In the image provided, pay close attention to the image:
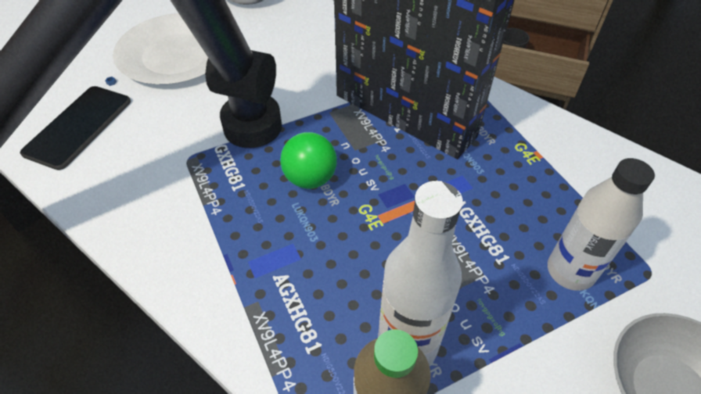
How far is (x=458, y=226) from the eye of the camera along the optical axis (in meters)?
0.60

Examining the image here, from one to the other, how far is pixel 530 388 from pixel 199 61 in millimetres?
624

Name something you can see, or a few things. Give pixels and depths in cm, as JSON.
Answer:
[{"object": "bottle", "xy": [424, 270], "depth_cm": 37.2}, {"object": "plate", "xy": [159, 51], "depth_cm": 80.0}, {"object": "ball", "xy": [308, 160], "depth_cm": 58.8}]

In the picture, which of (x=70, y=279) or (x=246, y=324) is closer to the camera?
(x=246, y=324)

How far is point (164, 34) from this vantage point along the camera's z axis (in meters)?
0.82

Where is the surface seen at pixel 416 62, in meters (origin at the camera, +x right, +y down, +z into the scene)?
(0.076, -0.156, 0.604)

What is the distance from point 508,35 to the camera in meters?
1.56

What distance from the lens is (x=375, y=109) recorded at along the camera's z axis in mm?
707

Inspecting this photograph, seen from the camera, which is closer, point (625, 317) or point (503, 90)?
point (625, 317)

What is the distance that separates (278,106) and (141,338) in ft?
3.43

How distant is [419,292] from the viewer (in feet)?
1.26

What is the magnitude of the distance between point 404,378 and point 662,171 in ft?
1.58

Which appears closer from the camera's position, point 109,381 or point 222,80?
point 222,80

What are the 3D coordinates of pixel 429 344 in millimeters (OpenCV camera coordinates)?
(68, 127, 451)

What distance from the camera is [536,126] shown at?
2.314ft

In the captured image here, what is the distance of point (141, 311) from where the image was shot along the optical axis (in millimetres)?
1503

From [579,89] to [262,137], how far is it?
1797 millimetres

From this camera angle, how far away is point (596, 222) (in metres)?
0.47
